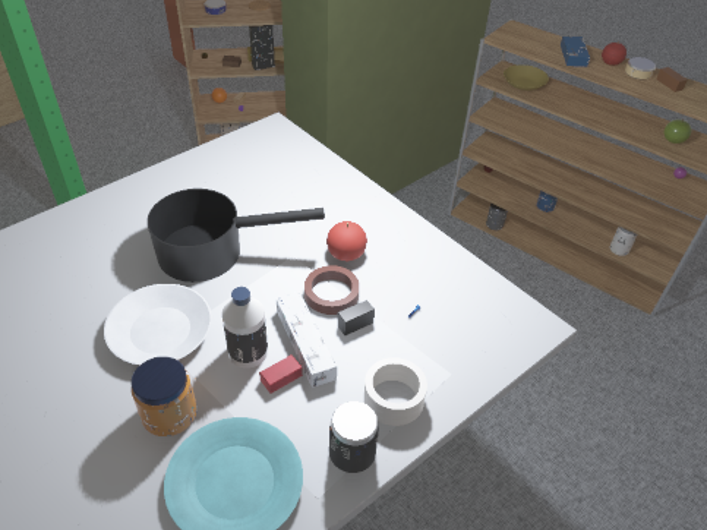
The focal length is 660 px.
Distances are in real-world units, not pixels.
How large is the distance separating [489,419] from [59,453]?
1.471 m

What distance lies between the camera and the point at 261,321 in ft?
3.479

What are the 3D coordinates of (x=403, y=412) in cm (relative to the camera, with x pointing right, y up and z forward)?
(7.6, -22.9, 102.7)

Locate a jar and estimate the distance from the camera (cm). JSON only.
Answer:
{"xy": [353, 437], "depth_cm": 93.0}

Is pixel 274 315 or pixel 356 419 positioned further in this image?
pixel 274 315

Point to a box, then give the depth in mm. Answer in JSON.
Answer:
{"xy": [306, 340], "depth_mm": 1119}

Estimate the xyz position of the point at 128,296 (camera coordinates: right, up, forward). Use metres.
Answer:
(-0.414, -0.058, 1.190)

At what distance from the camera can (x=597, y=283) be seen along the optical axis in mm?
2580

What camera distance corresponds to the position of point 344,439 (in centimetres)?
93.0

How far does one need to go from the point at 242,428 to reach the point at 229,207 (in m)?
0.467

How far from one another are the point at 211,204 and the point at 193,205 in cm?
3.7

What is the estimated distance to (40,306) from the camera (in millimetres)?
1197

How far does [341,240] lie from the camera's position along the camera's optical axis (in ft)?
4.134

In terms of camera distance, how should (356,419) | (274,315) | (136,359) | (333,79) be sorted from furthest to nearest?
(333,79), (274,315), (136,359), (356,419)

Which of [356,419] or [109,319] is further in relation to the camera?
[109,319]

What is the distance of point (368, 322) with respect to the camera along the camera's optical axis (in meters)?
1.190

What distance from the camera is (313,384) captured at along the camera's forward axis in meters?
1.092

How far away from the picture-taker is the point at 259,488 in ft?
3.165

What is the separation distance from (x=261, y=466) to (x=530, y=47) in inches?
70.66
